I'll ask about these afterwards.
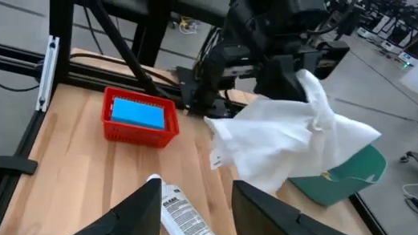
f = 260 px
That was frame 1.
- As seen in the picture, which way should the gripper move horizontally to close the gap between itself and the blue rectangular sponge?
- Left.
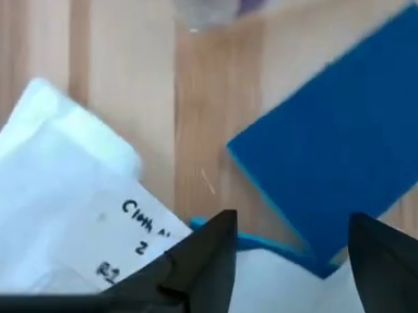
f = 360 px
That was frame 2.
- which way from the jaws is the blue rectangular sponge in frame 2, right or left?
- Right.
